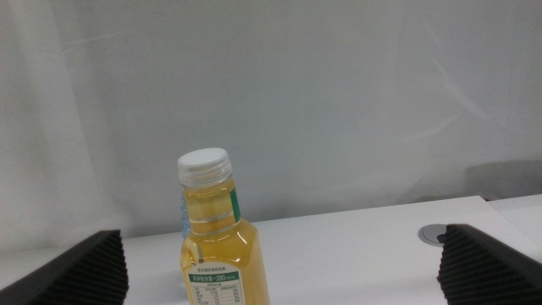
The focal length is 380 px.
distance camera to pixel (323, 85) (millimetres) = 575
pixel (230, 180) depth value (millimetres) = 284
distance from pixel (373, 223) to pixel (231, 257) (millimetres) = 332
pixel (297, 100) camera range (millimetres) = 579
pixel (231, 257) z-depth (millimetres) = 288
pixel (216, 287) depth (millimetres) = 297
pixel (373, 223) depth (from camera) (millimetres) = 564
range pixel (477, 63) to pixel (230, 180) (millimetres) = 483
